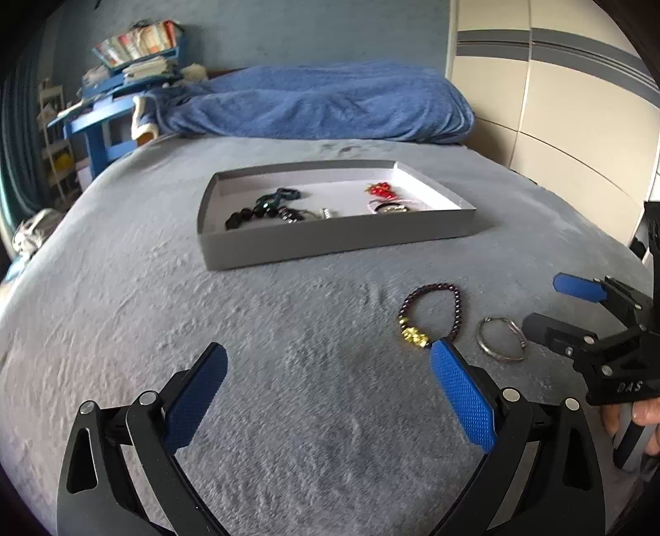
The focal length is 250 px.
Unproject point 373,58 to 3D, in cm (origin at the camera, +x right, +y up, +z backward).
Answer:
(29.6, 148.1, -127.2)

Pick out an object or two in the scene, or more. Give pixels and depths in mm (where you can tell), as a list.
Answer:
- silver bangle (500, 337)
- cream wardrobe (556, 103)
- dark purple bead bracelet (433, 313)
- grey tray (330, 241): 217 mm
- blue blanket (322, 103): 780 mm

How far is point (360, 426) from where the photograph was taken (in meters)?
0.112

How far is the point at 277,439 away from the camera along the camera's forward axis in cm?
10.4

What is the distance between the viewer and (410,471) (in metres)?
0.091

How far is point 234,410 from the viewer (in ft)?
0.373

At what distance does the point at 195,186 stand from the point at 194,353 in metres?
0.324

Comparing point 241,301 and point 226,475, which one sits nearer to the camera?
point 226,475

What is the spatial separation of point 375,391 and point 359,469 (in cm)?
4.6

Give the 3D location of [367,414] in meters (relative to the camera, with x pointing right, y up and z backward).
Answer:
(0.020, -0.074, -0.118)

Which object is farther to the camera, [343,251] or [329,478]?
[343,251]

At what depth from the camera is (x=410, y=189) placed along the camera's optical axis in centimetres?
37.0

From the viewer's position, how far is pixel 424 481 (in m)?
0.086

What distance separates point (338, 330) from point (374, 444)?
78 millimetres

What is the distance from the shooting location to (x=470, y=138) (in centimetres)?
143.0

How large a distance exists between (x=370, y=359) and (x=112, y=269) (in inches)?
10.10

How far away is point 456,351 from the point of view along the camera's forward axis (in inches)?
3.67

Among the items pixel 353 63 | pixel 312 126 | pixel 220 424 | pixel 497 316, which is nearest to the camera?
pixel 220 424
